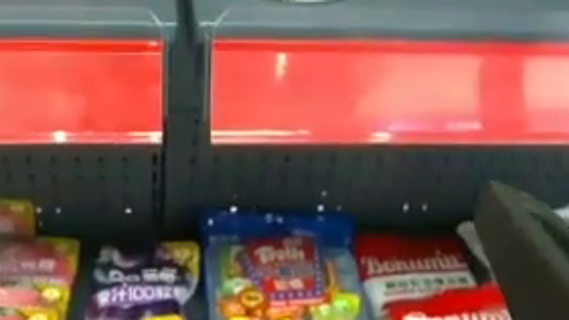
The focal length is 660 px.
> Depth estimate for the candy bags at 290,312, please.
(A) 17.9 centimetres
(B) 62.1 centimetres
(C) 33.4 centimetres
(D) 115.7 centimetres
(B) 62.1 centimetres
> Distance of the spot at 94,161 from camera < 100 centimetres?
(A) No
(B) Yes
(B) Yes
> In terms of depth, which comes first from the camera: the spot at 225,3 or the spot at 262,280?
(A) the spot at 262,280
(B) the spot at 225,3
(B) the spot at 225,3
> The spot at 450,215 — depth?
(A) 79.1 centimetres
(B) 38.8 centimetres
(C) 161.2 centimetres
(A) 79.1 centimetres
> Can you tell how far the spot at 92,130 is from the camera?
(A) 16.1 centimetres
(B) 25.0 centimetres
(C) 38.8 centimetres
(B) 25.0 centimetres
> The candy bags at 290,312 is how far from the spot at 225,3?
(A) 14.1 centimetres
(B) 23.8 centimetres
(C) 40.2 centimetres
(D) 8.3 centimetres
(C) 40.2 centimetres
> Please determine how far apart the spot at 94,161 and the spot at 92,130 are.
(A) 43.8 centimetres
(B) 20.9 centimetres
(A) 43.8 centimetres
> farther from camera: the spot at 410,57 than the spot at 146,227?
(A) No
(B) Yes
(A) No
